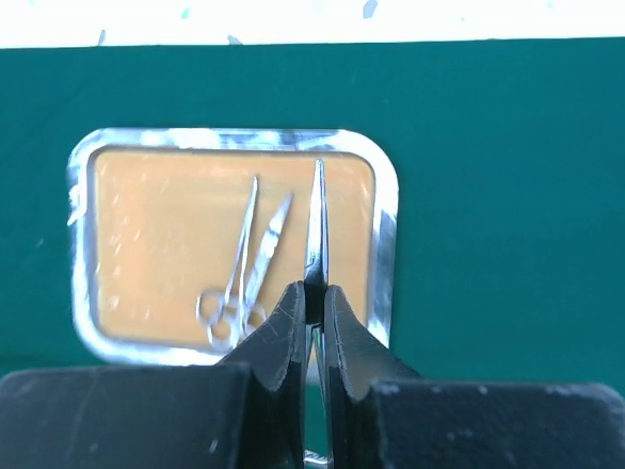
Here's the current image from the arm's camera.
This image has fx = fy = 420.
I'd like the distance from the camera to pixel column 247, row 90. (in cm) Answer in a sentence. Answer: The camera is separated from pixel column 247, row 90 by 32.2 centimetres.
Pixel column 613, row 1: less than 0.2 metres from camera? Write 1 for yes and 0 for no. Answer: 0
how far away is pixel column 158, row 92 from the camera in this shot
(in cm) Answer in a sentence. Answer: The estimated depth of pixel column 158, row 92 from the camera is 33.6 centimetres.
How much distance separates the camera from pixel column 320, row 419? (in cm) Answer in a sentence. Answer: From the viewpoint of this photo, pixel column 320, row 419 is 33.4 centimetres away.
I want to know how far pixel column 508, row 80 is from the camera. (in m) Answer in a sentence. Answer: The depth of pixel column 508, row 80 is 0.286 metres.
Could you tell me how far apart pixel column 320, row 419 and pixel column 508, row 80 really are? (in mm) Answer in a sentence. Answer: The vector from pixel column 320, row 419 to pixel column 508, row 80 has a length of 289 millimetres.
